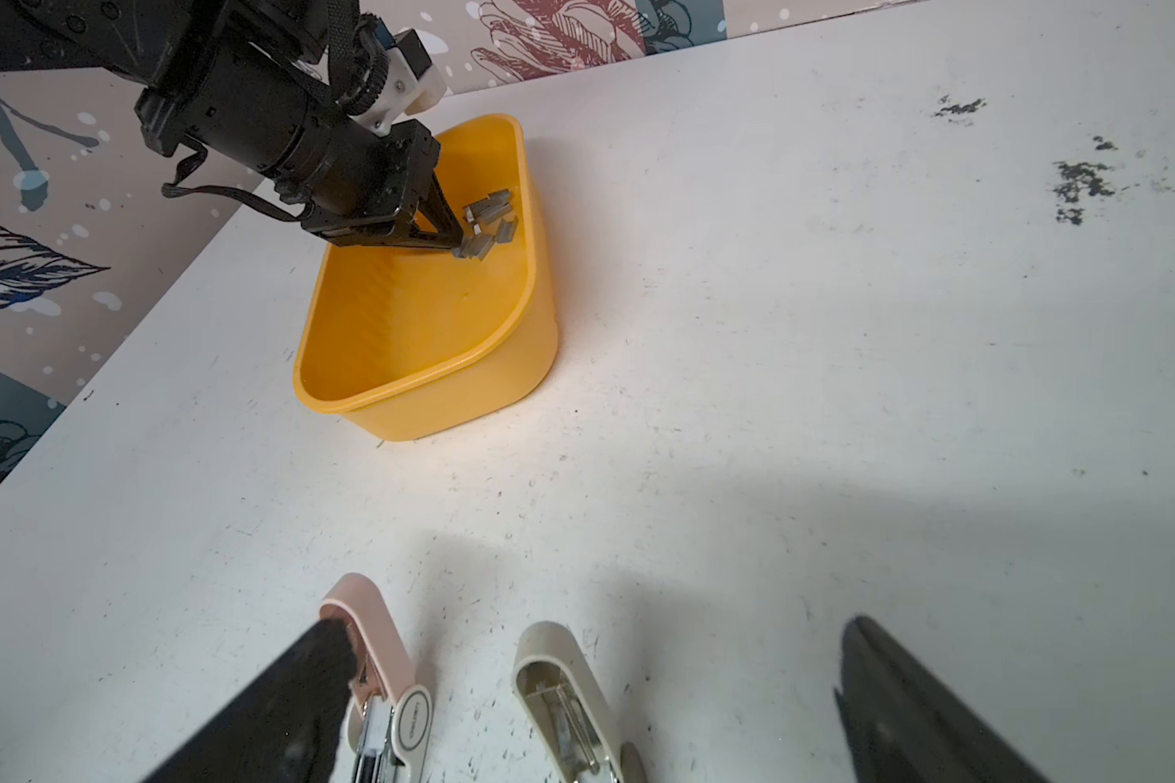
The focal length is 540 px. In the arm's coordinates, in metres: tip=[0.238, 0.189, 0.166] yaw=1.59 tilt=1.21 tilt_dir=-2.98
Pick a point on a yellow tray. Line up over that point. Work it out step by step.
Yellow tray: at (430, 340)
Where the gripper would land: (735, 745)
Gap right in the picture ≈ -0.179 m
Gap up in the picture ≈ 0.237 m
Picture right, in the arm's axes = (cos(yaw), sin(yaw)) = (cos(1.59), sin(1.59)) = (-0.019, 1.000)
Picture up, in the arm's axes = (-sin(yaw), cos(yaw)) = (-1.000, -0.019)
Move = gap right × picture right + gap up × picture up = -0.179 × (-0.019, 1.000) + 0.237 × (-1.000, -0.019) = (-0.234, -0.184) m
New position = tip + move = (0.238, 0.189) + (-0.234, -0.184) = (0.004, 0.005) m
Distance to move = √((-0.234)² + (-0.184)²) = 0.298 m
Lined up before moving (within 0.02 m)? 0.298 ≥ 0.02, so no
